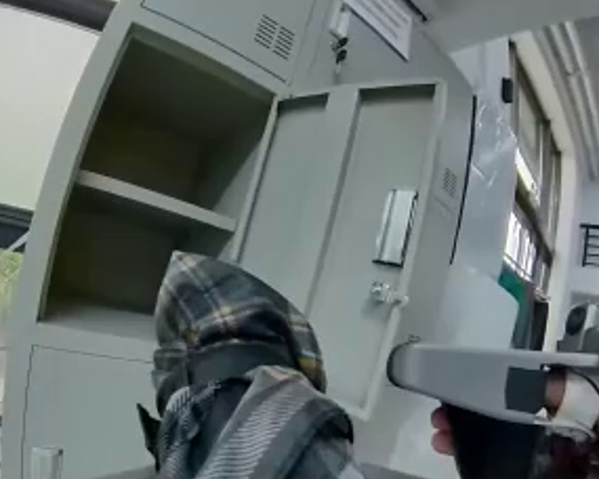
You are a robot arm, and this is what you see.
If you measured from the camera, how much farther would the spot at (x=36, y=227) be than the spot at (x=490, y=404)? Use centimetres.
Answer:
Close to 18.3 cm.
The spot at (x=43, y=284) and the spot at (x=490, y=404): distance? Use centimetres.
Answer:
My estimate is 44.8 cm.
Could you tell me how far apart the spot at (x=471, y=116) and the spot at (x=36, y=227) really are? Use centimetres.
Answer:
~118.2 cm
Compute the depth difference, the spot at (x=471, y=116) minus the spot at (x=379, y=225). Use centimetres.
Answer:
The spot at (x=471, y=116) is 61.6 cm farther back.
